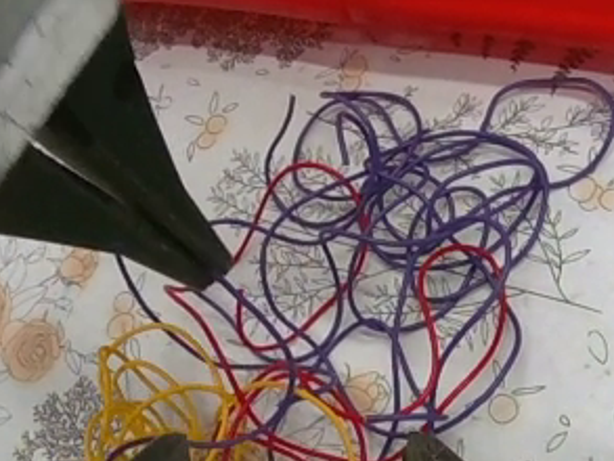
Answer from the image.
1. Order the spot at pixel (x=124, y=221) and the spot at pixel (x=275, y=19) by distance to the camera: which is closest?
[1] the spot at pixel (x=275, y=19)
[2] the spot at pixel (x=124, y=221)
[2]
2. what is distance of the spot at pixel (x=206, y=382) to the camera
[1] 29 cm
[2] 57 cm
[1]
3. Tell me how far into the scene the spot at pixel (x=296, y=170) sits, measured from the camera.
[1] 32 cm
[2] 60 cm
[1]
